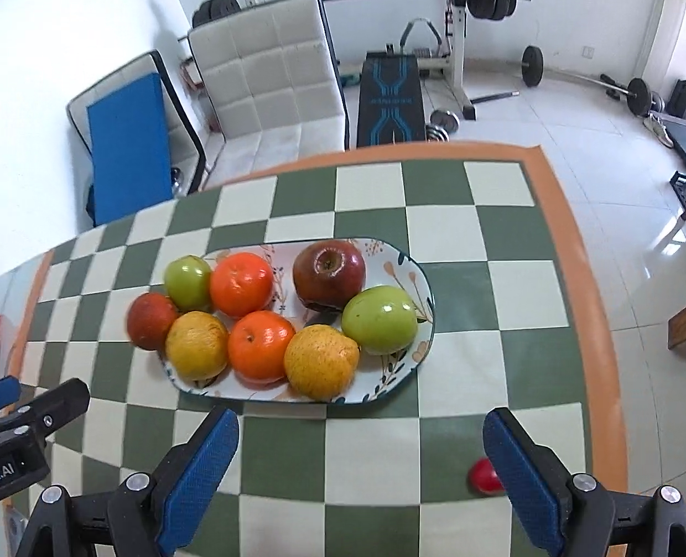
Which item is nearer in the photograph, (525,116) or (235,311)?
(235,311)

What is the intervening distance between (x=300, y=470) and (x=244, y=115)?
1.022 meters

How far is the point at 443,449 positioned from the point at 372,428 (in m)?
0.063

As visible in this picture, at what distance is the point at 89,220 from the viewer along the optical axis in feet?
3.123

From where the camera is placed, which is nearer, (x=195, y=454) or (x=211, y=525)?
(x=195, y=454)

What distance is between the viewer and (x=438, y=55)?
1634 mm

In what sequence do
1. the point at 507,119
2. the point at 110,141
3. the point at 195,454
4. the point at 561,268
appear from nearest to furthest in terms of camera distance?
1. the point at 195,454
2. the point at 561,268
3. the point at 110,141
4. the point at 507,119

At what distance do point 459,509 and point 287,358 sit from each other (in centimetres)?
18.7

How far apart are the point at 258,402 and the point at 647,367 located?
1291 mm

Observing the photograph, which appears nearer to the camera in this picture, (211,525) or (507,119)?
(211,525)

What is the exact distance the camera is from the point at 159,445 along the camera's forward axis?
28.4 cm

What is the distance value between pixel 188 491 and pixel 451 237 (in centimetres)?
32.9

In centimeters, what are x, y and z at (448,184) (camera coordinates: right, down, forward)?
(12.2, -11.3, 37.9)

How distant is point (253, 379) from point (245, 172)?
2.576ft

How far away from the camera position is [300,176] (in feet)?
1.393

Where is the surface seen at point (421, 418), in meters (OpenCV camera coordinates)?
(0.066, 0.116, 0.262)

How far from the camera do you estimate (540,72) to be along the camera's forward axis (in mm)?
1528

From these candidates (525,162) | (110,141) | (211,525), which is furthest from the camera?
(110,141)

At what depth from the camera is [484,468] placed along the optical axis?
21.5 cm

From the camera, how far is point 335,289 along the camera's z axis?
0.899 feet

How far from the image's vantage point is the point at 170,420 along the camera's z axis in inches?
11.64

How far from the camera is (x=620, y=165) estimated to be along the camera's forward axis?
50.35 inches

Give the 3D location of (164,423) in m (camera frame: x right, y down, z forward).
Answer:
(-0.188, 0.145, 0.295)
